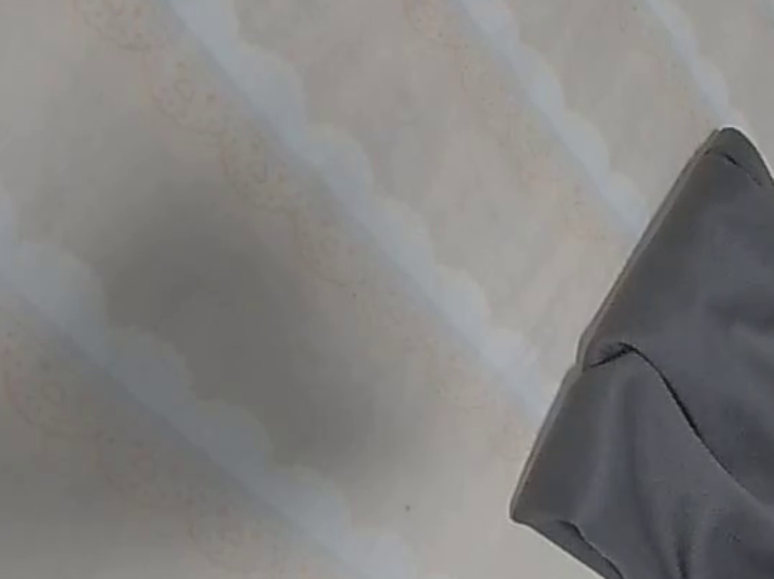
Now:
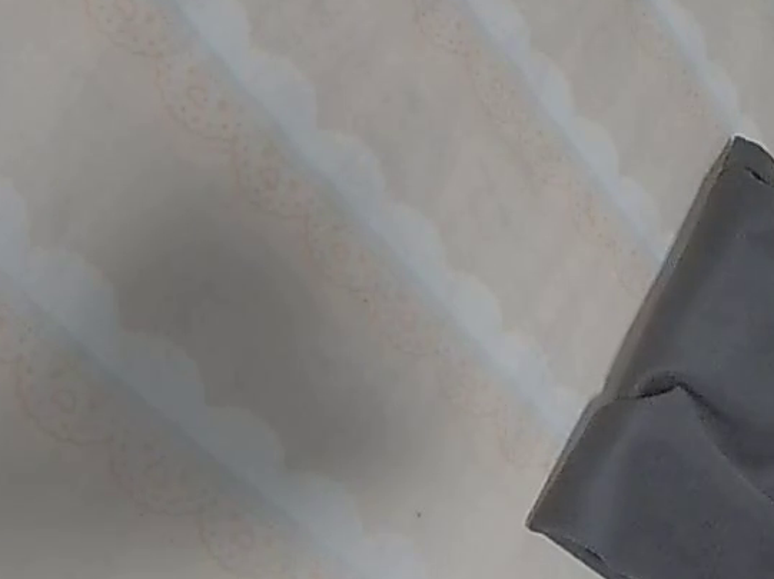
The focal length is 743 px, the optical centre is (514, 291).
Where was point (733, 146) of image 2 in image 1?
[716, 135]
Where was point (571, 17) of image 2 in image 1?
[560, 12]
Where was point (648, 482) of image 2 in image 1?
[632, 474]
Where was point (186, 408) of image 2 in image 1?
[174, 401]
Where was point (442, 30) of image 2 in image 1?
[431, 24]
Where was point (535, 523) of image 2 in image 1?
[519, 515]
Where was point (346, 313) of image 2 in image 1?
[334, 307]
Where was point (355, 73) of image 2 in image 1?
[343, 67]
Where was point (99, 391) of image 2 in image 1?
[87, 384]
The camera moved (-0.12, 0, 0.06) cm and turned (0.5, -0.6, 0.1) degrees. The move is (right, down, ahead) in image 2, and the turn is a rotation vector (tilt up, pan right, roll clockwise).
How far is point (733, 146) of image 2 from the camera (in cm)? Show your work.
In image 1: (716, 135)
Lens distortion: small
Without the rotation = (716, 135) rotated by (-0.5, 0.6, -0.1) degrees = (724, 141)
Parallax in x = 724 - 733 = -9 px, too small to triangulate
Depth by eye ≈ 29.7 cm
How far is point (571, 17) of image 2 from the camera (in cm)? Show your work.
In image 1: (560, 12)
Lens distortion: too large to triangulate
Depth by eye ≈ 25.4 cm
